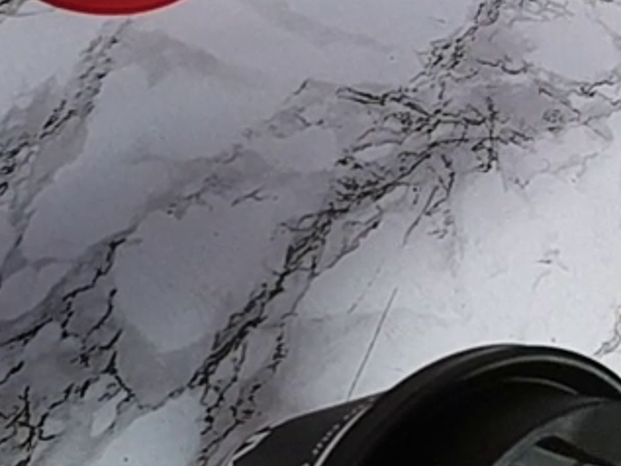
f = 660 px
At what distance from the camera does the spot at (134, 132) appear, in m? Roughly is fine. Answer in a sentence. -> The spot at (134, 132) sits 0.22 m from the camera.
How far back from the lens is the spot at (576, 367), in m? Roughly is fine. Answer in a sentence. -> Looking through the camera, the spot at (576, 367) is about 0.12 m away.
Depth reading at the spot at (83, 65), in m? Roughly is fine. Answer in a sentence. -> Seen from the camera, the spot at (83, 65) lies at a depth of 0.22 m.
Is the spot at (2, 400) or the spot at (388, 286) the nearer one? Answer in a sentence. -> Checking the spot at (2, 400) against the spot at (388, 286), the one with less depth is the spot at (2, 400).
How far is the spot at (576, 367) to the spot at (83, 65), in m? Roughly is fine. Answer in a sentence. -> In the real scene, the spot at (576, 367) and the spot at (83, 65) are separated by 0.19 m, point to point.
Distance of the spot at (304, 327) from the lens, in m? Roughly is fine. Answer in a sentence. -> Judging by eye, the spot at (304, 327) is 0.23 m from the camera.
What depth does the camera see the spot at (410, 288) at, in m? Roughly is fine. Answer in a sentence. -> The range from the camera to the spot at (410, 288) is 0.25 m.
